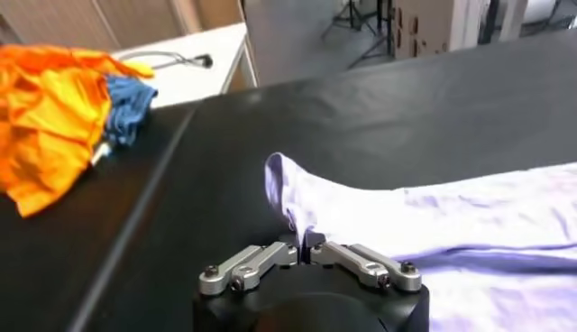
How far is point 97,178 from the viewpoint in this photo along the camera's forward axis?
0.466m

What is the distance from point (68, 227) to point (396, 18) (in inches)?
75.63

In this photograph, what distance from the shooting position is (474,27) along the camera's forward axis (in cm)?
114.5

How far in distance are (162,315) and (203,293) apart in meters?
0.146

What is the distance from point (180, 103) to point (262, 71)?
7.760ft

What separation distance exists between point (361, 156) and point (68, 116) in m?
0.469

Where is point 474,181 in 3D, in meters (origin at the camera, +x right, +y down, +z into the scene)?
(0.184, 0.014, 0.291)

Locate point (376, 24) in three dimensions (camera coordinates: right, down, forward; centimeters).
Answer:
(94.0, -152.7, 316.1)

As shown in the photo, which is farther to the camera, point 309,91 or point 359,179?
point 309,91

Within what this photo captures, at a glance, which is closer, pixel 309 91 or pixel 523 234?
pixel 523 234

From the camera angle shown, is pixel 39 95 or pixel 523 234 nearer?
pixel 523 234

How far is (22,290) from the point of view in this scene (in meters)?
0.322

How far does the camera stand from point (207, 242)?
319mm

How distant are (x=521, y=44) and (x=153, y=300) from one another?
0.655 meters

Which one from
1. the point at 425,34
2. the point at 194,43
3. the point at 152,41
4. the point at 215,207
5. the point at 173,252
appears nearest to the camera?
the point at 173,252

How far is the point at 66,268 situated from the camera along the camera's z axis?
33.4cm

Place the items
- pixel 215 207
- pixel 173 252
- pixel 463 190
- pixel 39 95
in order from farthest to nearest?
pixel 39 95 > pixel 215 207 > pixel 173 252 > pixel 463 190

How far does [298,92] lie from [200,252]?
336 mm

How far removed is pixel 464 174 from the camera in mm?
315

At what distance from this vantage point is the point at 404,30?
5.462 feet

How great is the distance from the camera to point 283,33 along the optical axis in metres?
3.661

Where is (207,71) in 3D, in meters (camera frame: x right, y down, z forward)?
(-0.204, -0.240, 0.743)

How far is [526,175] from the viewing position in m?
0.285
